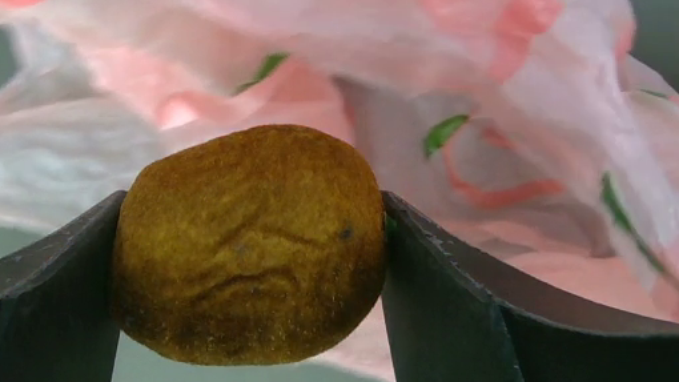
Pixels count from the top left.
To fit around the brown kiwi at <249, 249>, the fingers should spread 2.3 inches.
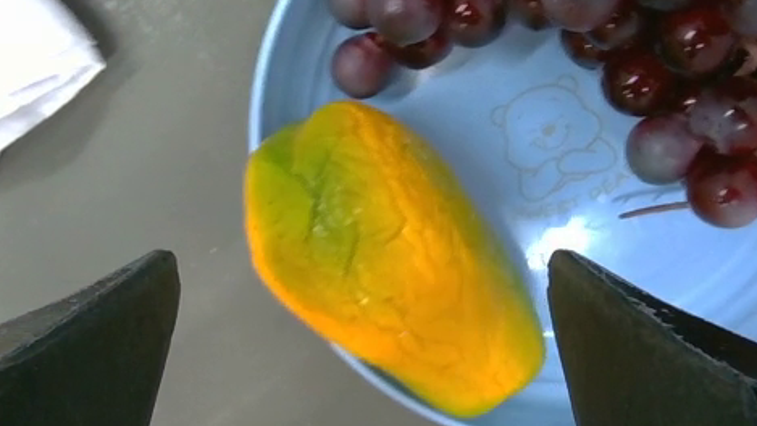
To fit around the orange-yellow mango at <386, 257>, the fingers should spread 2.3 inches.
